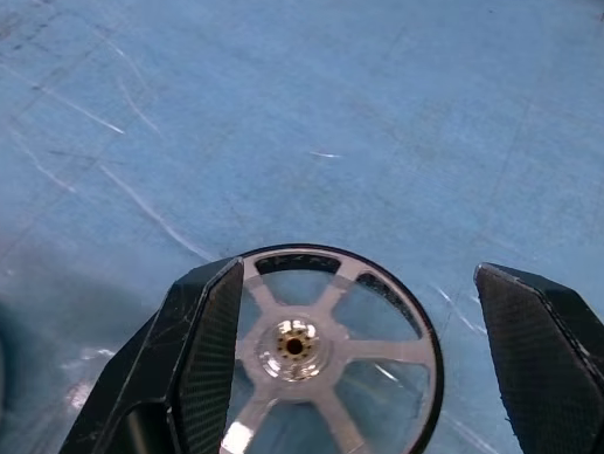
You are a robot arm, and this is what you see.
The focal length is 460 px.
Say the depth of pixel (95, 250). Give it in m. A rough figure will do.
0.17 m
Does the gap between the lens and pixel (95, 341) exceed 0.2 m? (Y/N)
N
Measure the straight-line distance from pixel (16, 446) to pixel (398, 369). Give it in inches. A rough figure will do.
5 in
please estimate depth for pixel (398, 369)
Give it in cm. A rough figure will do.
16 cm
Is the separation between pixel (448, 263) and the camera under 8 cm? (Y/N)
N
